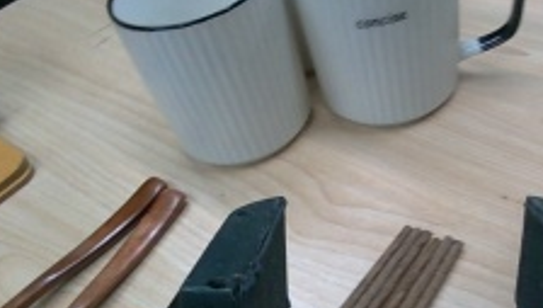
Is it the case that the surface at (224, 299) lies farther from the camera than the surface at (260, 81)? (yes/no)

No

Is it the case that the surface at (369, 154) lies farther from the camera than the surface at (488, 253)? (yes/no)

Yes

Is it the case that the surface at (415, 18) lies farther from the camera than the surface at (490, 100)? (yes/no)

No

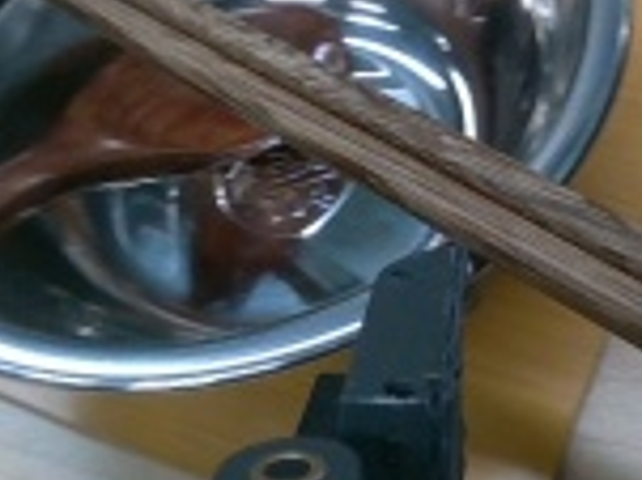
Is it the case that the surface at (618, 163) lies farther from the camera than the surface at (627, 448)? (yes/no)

Yes

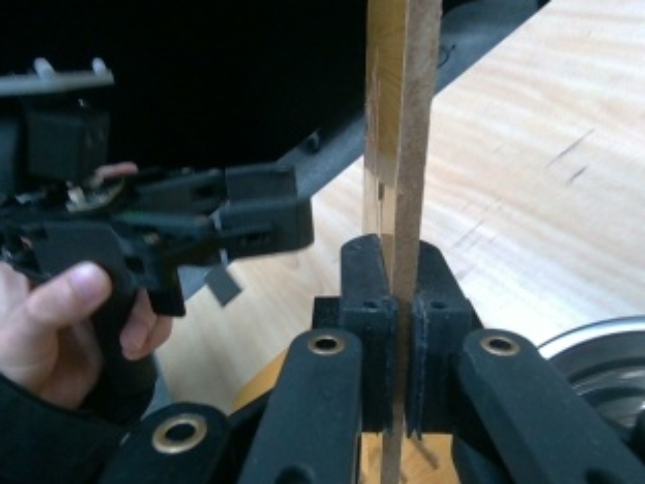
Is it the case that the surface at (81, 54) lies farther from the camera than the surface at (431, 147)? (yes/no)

Yes

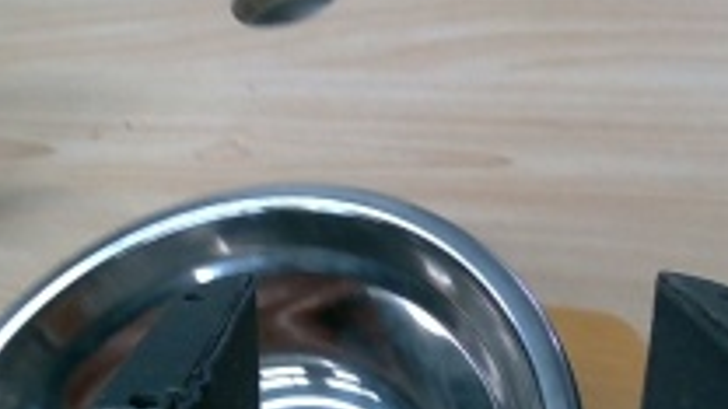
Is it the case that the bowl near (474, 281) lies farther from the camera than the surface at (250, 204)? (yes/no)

No

